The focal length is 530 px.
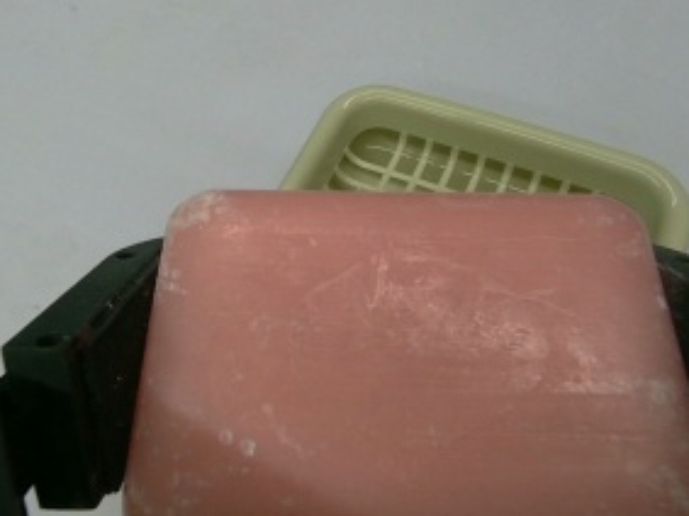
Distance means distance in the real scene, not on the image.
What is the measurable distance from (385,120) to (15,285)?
154 millimetres

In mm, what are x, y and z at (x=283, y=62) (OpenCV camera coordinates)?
(-28, -90, 241)

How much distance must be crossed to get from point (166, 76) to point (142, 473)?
217 mm

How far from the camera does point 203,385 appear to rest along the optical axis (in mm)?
69

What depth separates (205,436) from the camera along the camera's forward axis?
0.066 meters

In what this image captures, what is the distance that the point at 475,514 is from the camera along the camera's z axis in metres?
0.061

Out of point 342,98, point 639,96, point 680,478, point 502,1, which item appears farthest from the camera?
point 502,1

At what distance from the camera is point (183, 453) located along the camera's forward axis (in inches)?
2.59

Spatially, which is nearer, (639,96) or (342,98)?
(342,98)

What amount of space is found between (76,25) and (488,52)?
20.4cm

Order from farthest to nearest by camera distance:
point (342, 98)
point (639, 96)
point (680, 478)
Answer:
1. point (639, 96)
2. point (342, 98)
3. point (680, 478)

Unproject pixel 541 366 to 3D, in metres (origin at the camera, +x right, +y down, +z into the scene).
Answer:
(0.026, 0.014, 0.068)

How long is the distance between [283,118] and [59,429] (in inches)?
7.12

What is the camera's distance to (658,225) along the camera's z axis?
0.158 meters

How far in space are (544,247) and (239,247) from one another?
0.144ft

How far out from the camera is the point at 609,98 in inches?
8.44

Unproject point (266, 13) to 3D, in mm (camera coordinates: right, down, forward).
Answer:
(-38, -120, 256)

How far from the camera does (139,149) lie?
0.227 meters

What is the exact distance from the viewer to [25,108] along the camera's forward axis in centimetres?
24.5

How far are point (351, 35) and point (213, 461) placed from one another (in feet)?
0.725

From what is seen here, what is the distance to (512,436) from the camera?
65 mm

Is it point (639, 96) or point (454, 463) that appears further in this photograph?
point (639, 96)

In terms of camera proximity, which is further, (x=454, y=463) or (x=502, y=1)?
(x=502, y=1)
